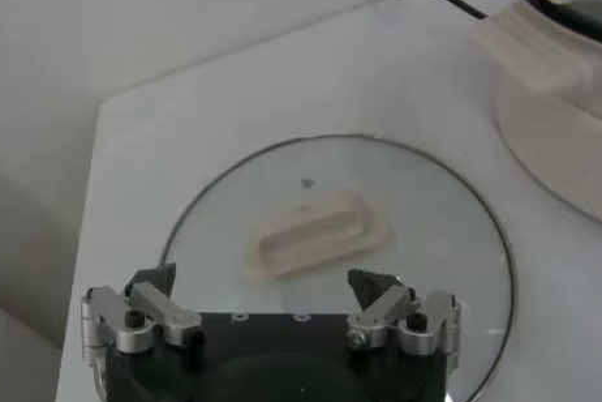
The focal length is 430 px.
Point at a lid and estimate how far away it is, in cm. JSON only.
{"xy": [442, 248], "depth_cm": 31.8}
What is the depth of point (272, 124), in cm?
47.0
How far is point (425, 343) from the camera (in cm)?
14.2
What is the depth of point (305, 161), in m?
0.42
